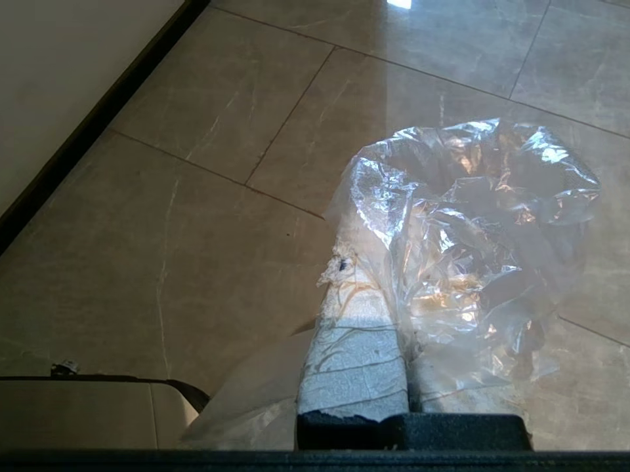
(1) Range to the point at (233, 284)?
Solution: Maybe 77.5 centimetres.
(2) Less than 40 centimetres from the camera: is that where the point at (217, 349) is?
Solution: No
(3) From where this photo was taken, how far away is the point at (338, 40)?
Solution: Roughly 99.0 centimetres from the viewpoint.
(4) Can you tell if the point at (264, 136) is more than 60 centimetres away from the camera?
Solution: Yes
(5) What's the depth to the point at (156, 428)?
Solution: That's 42.8 centimetres.
